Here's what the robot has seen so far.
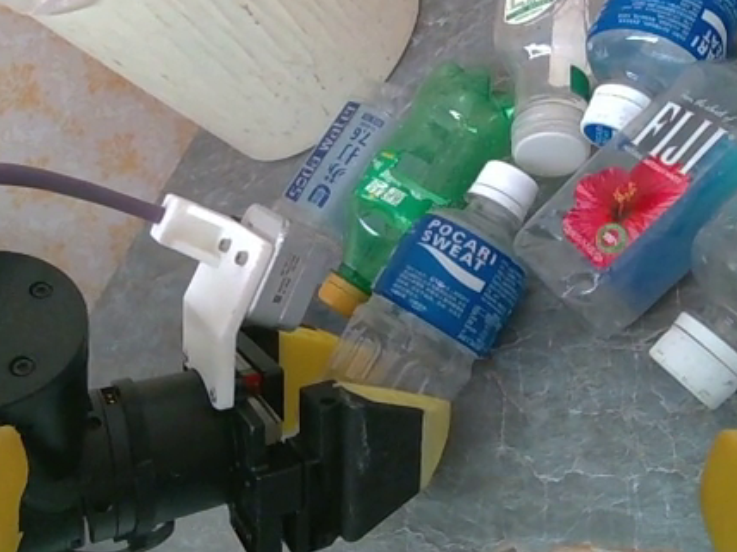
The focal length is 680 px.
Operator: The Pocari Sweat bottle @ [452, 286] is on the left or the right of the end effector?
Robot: right
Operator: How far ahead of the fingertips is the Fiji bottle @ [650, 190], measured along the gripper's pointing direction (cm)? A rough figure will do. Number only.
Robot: 18
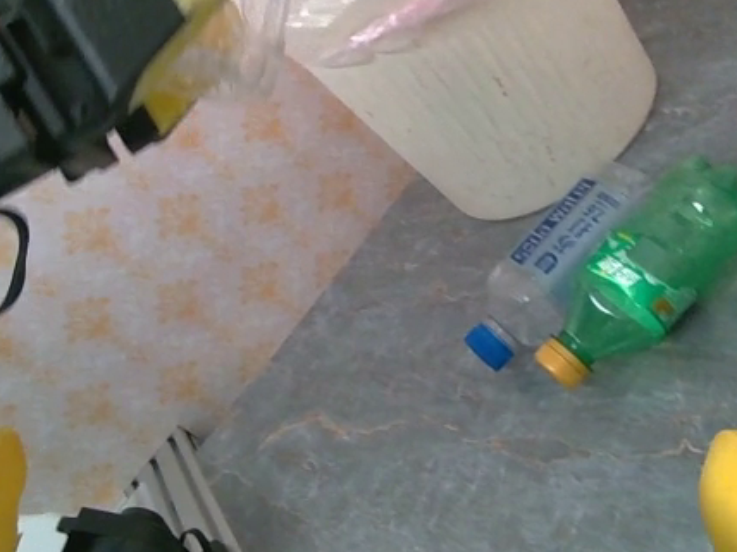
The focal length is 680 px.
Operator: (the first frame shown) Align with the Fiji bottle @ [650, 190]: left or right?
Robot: right
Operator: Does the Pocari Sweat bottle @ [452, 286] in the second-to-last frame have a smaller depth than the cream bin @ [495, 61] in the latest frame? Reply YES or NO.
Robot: YES
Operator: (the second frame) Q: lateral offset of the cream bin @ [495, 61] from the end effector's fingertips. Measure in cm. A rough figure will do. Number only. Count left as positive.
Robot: -9
